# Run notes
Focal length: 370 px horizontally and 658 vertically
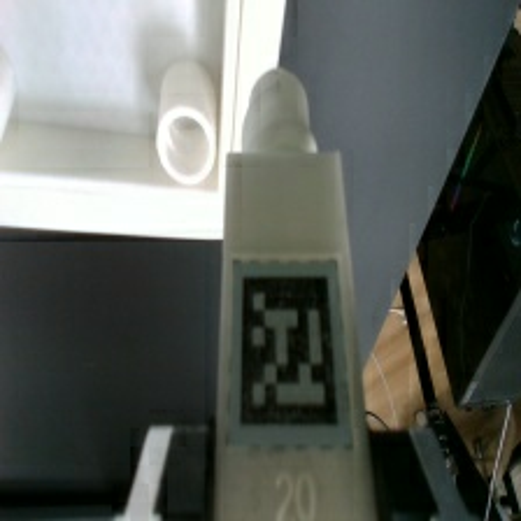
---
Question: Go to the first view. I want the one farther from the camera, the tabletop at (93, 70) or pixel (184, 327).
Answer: pixel (184, 327)

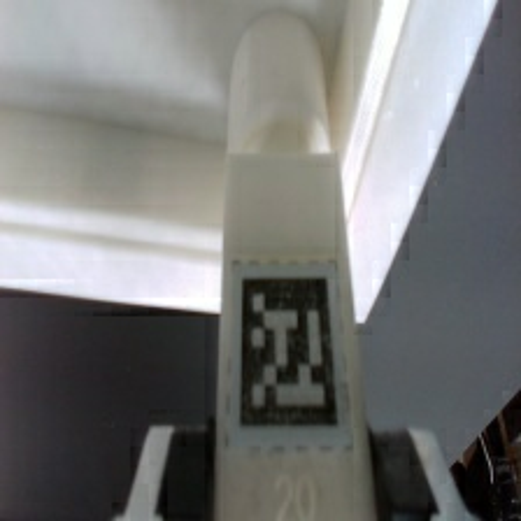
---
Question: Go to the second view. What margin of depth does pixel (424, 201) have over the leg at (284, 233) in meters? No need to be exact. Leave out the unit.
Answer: 0.08

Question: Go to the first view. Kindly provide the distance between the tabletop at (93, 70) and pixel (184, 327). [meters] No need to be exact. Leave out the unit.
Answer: 0.16

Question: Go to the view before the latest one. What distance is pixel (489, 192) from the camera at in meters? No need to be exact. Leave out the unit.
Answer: 1.13

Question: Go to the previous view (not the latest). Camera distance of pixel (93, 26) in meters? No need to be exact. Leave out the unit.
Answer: 0.20

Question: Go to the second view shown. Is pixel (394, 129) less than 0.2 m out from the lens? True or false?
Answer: True.

